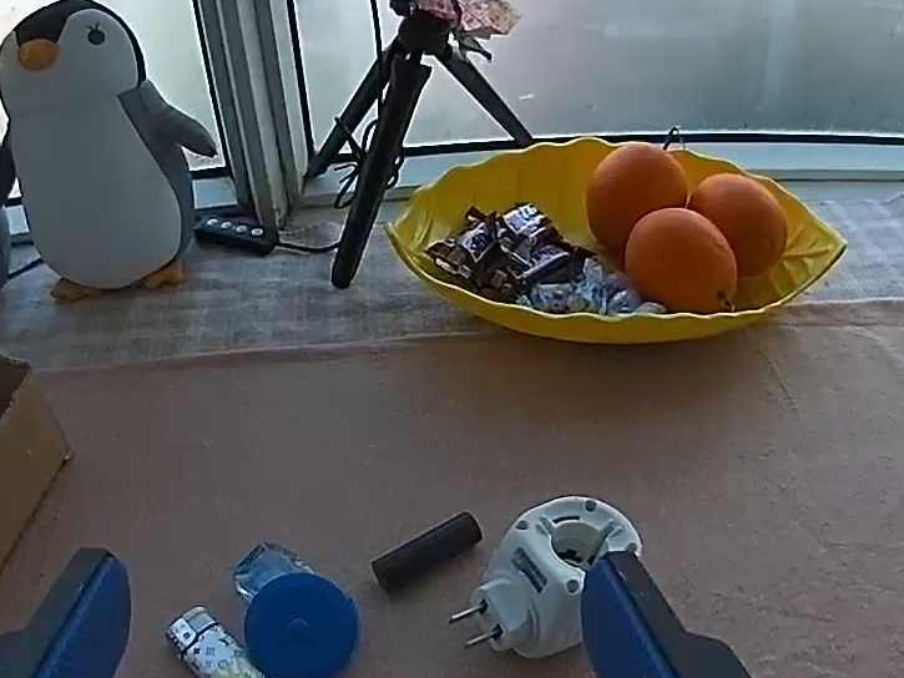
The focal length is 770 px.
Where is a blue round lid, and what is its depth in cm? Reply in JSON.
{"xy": [303, 628], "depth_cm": 31.4}
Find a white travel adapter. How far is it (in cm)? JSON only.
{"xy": [552, 575], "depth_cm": 28.5}
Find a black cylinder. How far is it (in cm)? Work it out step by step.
Pixel: (427, 552)
Edge pixels: (377, 581), (476, 520)
Apparent size = √((476 − 377)² + (581 − 520)²) = 116 px
True size ≈ 5.4 cm
Depth = focal length × true size / apparent size = 770 × 5.4 / 116 = 35.8 cm
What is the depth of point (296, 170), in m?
0.600
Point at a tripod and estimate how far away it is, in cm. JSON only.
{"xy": [418, 35], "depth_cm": 46.0}
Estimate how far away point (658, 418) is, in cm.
40.9
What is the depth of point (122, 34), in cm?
47.0
